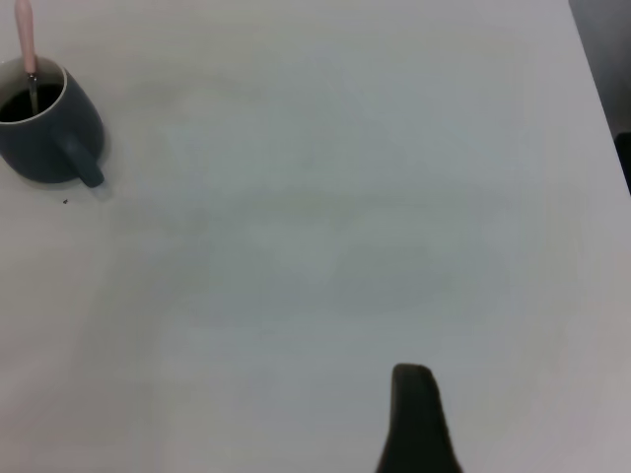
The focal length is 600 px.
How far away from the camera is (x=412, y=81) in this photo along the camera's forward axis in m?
0.625

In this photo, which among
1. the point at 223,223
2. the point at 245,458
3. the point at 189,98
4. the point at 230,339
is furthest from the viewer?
the point at 189,98

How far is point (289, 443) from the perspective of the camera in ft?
1.480

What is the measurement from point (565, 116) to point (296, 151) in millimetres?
271

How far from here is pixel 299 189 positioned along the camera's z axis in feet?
1.838

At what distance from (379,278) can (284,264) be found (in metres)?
0.083

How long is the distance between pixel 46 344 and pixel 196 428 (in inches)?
5.61

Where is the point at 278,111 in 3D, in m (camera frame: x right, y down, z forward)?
(-0.032, -0.131, 0.604)

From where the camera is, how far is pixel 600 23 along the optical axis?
1098 mm

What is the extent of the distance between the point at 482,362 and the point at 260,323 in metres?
0.182

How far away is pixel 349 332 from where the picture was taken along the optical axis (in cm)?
49.4

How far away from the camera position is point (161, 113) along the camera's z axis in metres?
0.601

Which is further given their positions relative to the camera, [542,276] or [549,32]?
[549,32]

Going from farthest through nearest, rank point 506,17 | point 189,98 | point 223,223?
1. point 506,17
2. point 189,98
3. point 223,223

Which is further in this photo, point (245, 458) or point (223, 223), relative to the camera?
point (223, 223)

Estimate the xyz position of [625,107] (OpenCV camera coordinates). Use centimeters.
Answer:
(66.1, -28.1, 126.8)

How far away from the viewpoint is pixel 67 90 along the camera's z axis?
493mm

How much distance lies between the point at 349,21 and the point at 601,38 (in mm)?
693

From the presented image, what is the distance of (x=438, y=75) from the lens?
62.9cm

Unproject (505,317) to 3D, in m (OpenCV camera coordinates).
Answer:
(0.162, 0.063, 0.501)

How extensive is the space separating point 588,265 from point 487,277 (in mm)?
89

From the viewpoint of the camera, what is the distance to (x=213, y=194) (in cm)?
55.7
